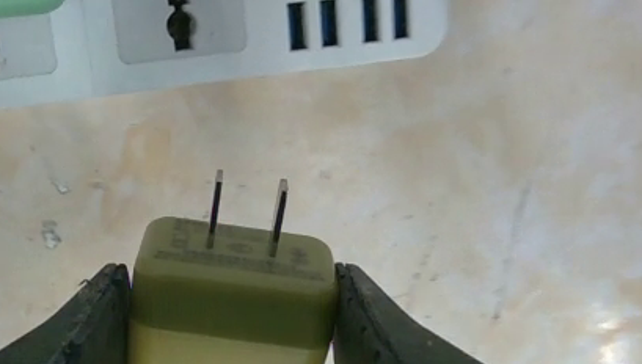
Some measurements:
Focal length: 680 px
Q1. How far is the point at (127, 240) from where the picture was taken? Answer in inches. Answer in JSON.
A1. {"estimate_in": 8}

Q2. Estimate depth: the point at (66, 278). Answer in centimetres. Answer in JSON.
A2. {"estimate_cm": 20}

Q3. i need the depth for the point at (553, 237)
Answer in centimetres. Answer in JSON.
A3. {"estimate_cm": 27}

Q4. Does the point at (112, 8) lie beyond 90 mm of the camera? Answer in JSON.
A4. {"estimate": true}

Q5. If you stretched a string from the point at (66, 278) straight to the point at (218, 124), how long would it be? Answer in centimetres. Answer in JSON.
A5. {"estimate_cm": 7}

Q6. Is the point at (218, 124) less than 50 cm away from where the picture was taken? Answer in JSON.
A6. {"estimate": true}

